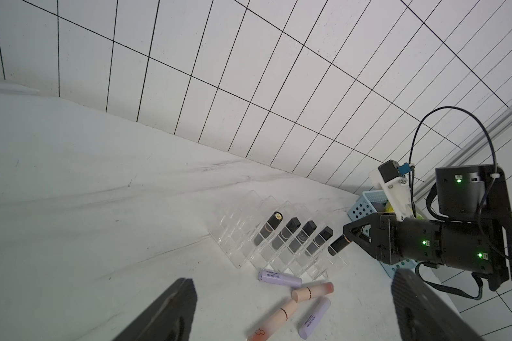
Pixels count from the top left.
Q: Along the approach vector, what's the offset from the TCP to the lilac tube seen at [312, 321]? Give it in inches. Tell me briefly.
A: 5.7 inches in the pointing direction.
Q: the move, not forward, that aims the claw at the lilac tube seen at [312, 321]? Give it in inches. Answer in a sentence.
A: You'd go 2.0 inches right and 11.4 inches down.
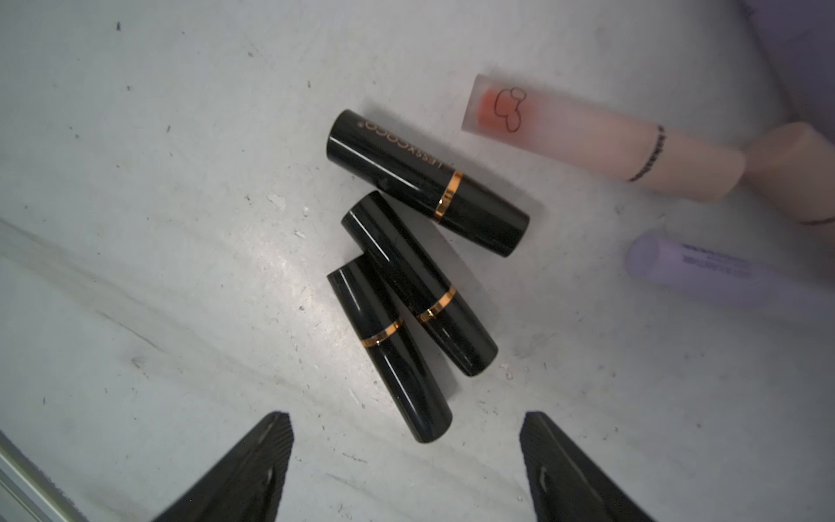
Q: Along the approach vector, what's the offset from the TCP to the lilac tube seen at [711, 276]? Give it in inches. Tell me briefly.
A: 1.1 inches in the pointing direction.
Q: the move, not forward, that aims the claw at the lilac tube seen at [711, 276]? Give it in inches. Answer in a sentence.
A: You'd go 4.2 inches right and 1.5 inches up.
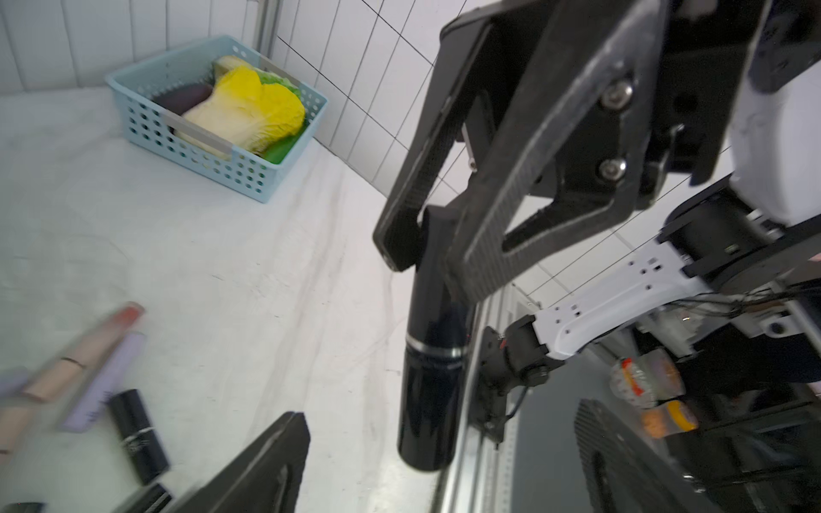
Q: Along the approach vector, what's the offset from the TCP to the matte black square-capped lipstick seen at [141, 442]? Give it in inches. Tell me briefly.
A: 3.4 inches in the pointing direction.
Q: the move, not forward, that aims the claw at the matte black square-capped lipstick seen at [141, 442]? Give it in inches. Answer in a sentence.
A: You'd go 9.3 inches left and 5.8 inches down.
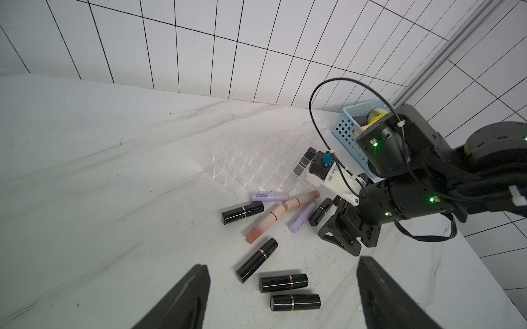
Q: Along the approach vector, what's the offset from the TCP to the pale lilac plastic tube seen at [308, 211]? Give it in inches. Tell me briefly.
A: 9.6 inches in the pointing direction.
